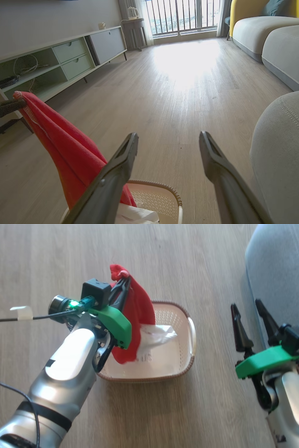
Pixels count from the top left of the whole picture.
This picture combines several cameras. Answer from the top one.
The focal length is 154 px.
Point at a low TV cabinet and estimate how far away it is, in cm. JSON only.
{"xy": [61, 59], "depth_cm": 132.6}
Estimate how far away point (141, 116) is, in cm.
105.5
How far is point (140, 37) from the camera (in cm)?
307.9
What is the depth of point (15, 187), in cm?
70.8
